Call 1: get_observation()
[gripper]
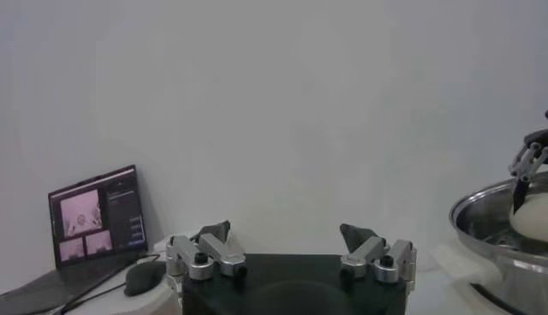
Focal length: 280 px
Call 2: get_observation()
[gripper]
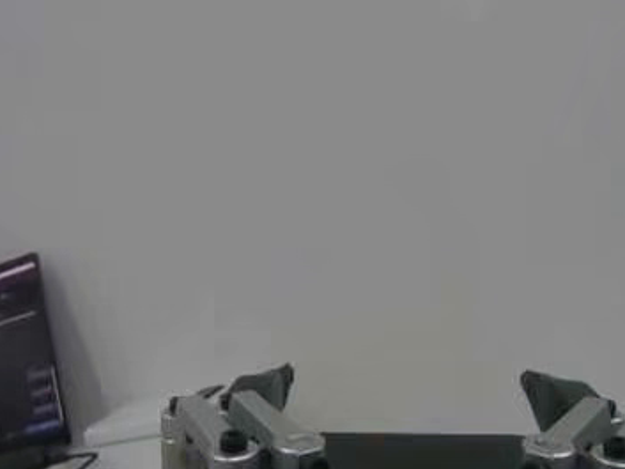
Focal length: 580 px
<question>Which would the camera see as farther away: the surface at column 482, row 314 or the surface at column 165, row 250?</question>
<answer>the surface at column 165, row 250</answer>
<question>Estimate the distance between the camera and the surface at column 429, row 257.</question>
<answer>~26.0 inches</answer>
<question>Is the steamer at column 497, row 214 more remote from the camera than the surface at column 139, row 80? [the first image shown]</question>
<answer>no</answer>
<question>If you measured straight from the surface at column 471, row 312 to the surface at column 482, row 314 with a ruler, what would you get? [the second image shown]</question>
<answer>~0.5 inches</answer>
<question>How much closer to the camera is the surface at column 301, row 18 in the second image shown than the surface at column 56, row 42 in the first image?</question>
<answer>7.7 inches</answer>
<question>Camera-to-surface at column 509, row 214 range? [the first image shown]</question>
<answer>~16.7 inches</answer>
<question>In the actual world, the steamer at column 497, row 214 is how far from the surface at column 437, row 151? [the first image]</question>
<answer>~8.6 inches</answer>
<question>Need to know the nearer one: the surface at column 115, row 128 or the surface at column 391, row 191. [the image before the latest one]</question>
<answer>the surface at column 391, row 191</answer>
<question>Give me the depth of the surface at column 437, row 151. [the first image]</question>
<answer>~24.6 inches</answer>
